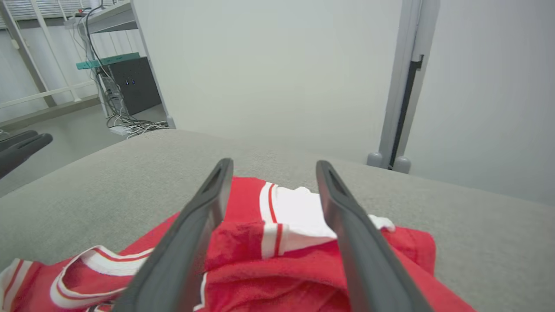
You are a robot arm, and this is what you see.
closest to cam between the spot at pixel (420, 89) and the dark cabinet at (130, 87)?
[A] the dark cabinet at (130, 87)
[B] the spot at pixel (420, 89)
[B]
